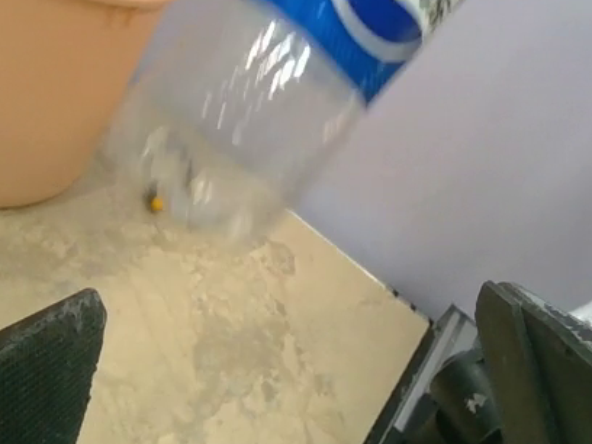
1. I want to know how far the bin at (x=0, y=28) is from the camera. (in m) Leave out the unit.
0.449
2. What's the distance to the spot at pixel (x=353, y=434) from the camera position? (in m) Leave out the unit.
0.582
3. How much farther off is the spot at pixel (x=541, y=273) than the spot at pixel (x=261, y=386)? (in m) Leave out the unit.
0.188
4. Depth reading at the spot at pixel (x=566, y=243)? (in m) Leave out the unit.
0.735
5. Looking at this photo, is the spot at pixel (x=515, y=325) farther from the camera than the spot at pixel (x=499, y=151)?
No.
6. Is the gap between the camera and the spot at pixel (x=547, y=142) smaller than 1 m?
Yes.
7. The spot at pixel (x=353, y=434) from the bin at (x=0, y=28), distance? (in m) Leave out the unit.
0.444
